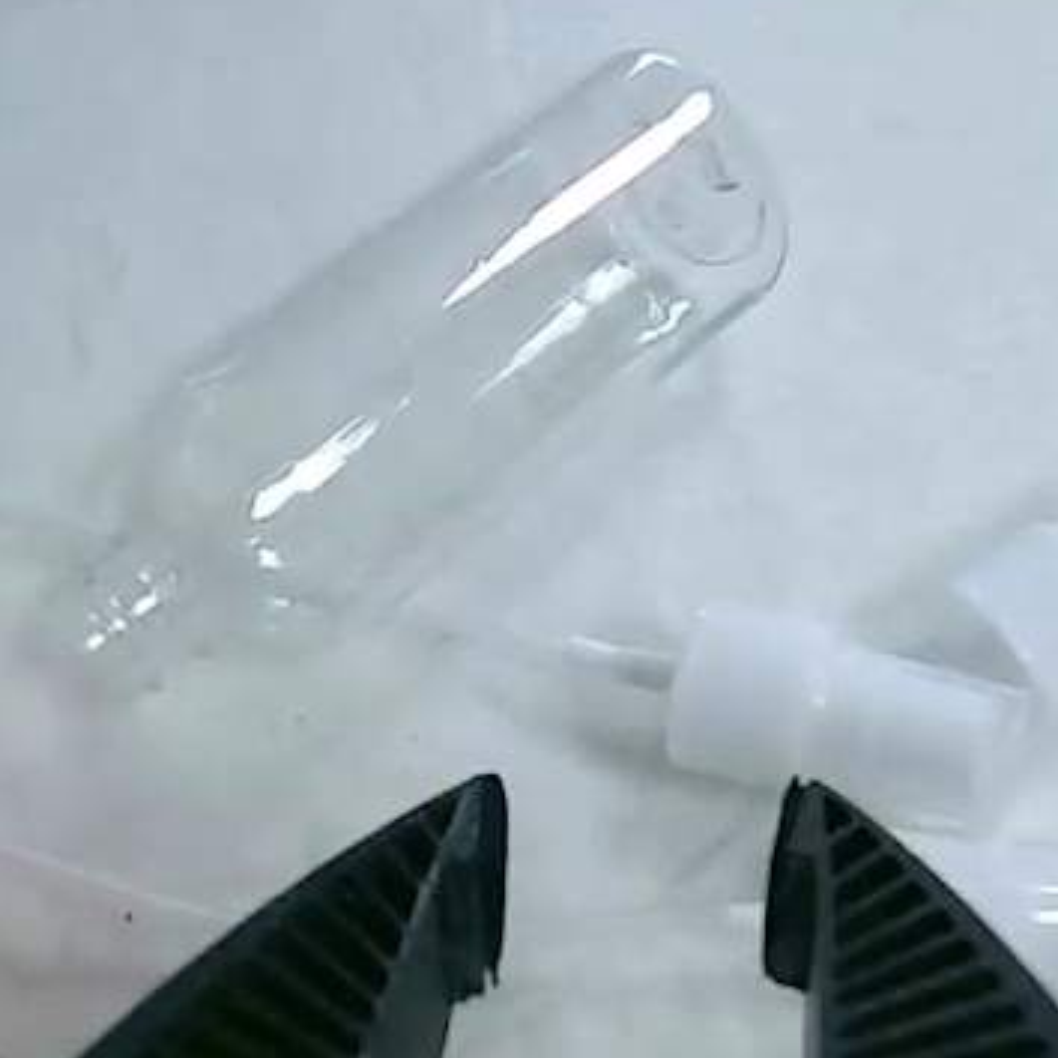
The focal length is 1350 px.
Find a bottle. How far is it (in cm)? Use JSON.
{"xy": [318, 455], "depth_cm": 21.2}
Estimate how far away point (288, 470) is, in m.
0.211
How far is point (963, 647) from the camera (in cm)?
19.0
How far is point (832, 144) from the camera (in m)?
0.232
